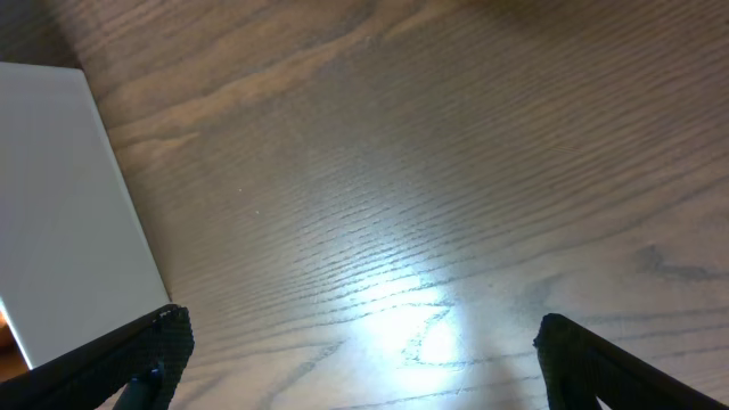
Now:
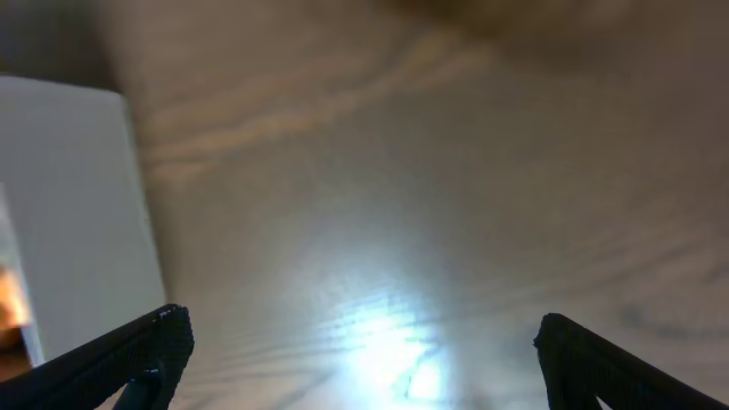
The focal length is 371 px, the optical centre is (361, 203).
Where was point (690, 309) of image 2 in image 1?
[716, 247]
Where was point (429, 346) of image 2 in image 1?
[438, 308]
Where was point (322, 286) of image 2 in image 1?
[321, 256]
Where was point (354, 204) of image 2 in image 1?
[345, 166]
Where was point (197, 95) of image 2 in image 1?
[163, 62]
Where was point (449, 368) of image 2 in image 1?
[460, 329]
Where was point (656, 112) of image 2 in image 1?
[677, 29]
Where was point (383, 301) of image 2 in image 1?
[385, 266]
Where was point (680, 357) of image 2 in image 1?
[705, 298]
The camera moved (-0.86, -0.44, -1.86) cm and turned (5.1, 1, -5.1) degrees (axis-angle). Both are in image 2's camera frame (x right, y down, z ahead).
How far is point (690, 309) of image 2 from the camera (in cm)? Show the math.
Match in image 1: (716, 247)
Lens distortion: small
With the camera's turn undone = (716, 247) rotated by (-5.1, -1, 5.1) degrees = (703, 311)
Shift in x = 703 - 690 = 13 px
Pixels from centre = 703 - 361 = 342 px
Depth = (focal length · move right - pixels from centre · move ahead) / shift = (371 · (-0.86) - 342 · (-1.86)) / 13 = (-319.06 - (-636.12)) / 13 = 317.06 / 13 = 24.4 cm
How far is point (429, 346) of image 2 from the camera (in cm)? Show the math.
Match in image 1: (438, 308)
Lens distortion: small
With the camera's turn undone = (438, 308) rotated by (-5.1, -1, 5.1) degrees = (422, 351)
Shift in x = 422 - 429 = -7 px, too small to triangulate
Estimated depth ≈ 27.4 cm
